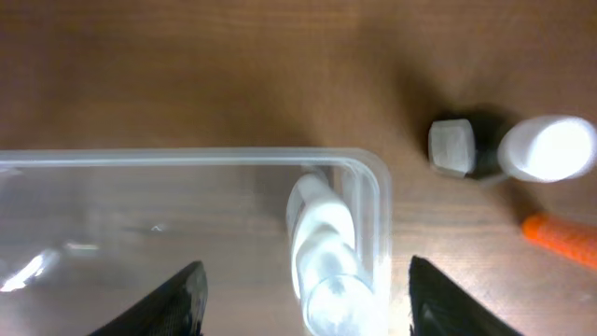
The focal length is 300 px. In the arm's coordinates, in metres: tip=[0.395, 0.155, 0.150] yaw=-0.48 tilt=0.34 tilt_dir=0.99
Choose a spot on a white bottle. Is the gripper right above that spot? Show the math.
White bottle: at (330, 278)
Spot straight below the gripper: (291, 215)
Error right in the picture ≈ 0.015 m
Error up in the picture ≈ -0.011 m
Picture right, in the arm's axes = (cos(yaw), sin(yaw)) = (cos(-0.48), sin(-0.48)) = (0.887, -0.462)
Picture up, in the arm's axes = (-sin(yaw), cos(yaw)) = (0.462, 0.887)
Move = error right × picture right + error up × picture up = 0.015 × (0.887, -0.462) + (-0.011) × (0.462, 0.887) = (0.008, -0.017) m
New position = tip + move = (0.395, 0.155) + (0.008, -0.017) = (0.403, 0.138) m
Length of the move = √(0.008² + (-0.017)²) = 0.019 m
Lined up (within 0.02 m)? 0.019 < 0.02, so yes
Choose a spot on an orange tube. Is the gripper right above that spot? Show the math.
Orange tube: at (569, 237)
Spot straight below the gripper: (291, 215)
Error right in the picture ≈ 0.209 m
Error up in the picture ≈ -0.029 m
Picture right, in the arm's axes = (cos(yaw), sin(yaw)) = (cos(-0.48), sin(-0.48)) = (0.887, -0.462)
Picture up, in the arm's axes = (-sin(yaw), cos(yaw)) = (0.462, 0.887)
Move = error right × picture right + error up × picture up = 0.209 × (0.887, -0.462) + (-0.029) × (0.462, 0.887) = (0.172, -0.122) m
New position = tip + move = (0.395, 0.155) + (0.172, -0.122) = (0.567, 0.033) m
Length of the move = √(0.172² + (-0.122)²) = 0.211 m
Lined up (within 0.02 m)? 0.211 ≥ 0.02, so no
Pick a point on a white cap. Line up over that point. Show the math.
White cap: at (548, 146)
Spot straight below the gripper: (291, 215)
Error right in the picture ≈ 0.123 m
Error up in the picture ≈ 0.041 m
Picture right, in the arm's axes = (cos(yaw), sin(yaw)) = (cos(-0.48), sin(-0.48)) = (0.887, -0.462)
Picture up, in the arm's axes = (-sin(yaw), cos(yaw)) = (0.462, 0.887)
Move = error right × picture right + error up × picture up = 0.123 × (0.887, -0.462) + 0.041 × (0.462, 0.887) = (0.128, -0.020) m
New position = tip + move = (0.395, 0.155) + (0.128, -0.020) = (0.523, 0.135) m
Length of the move = √(0.128² + (-0.020)²) = 0.130 m
Lined up already (within 0.02 m)? 0.130 ≥ 0.02, so no
